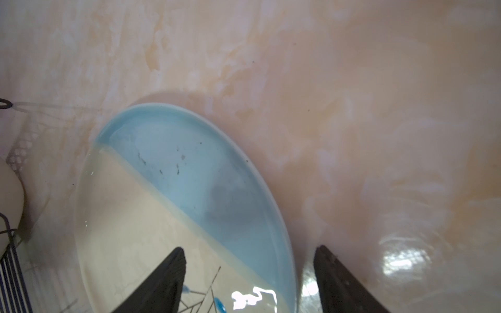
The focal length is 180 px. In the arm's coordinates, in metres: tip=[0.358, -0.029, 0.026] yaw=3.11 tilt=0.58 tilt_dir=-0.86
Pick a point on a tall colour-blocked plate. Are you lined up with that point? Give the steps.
Tall colour-blocked plate: at (171, 188)
Going straight down, the gripper lands at: (256, 244)
Offset right in the picture ~ -0.067 m
Offset up in the picture ~ 0.027 m
Picture right, in the arm's axes = (cos(yaw), sin(yaw)) = (cos(3.11), sin(3.11)) = (-1.000, 0.032)
Picture up, in the arm's axes = (-sin(yaw), cos(yaw)) = (-0.032, -1.000)
Move = offset right * picture right + offset up * picture up = -0.067 * (-1.000, 0.032) + 0.027 * (-0.032, -1.000) = (0.066, -0.029) m
Goal = tip + move = (0.358, -0.029) + (0.066, -0.029) = (0.424, -0.058) m
Distance to move = sqrt(0.066**2 + (-0.029)**2) = 0.072 m
Lined up (within 0.02 m)? 0.072 >= 0.02, so no
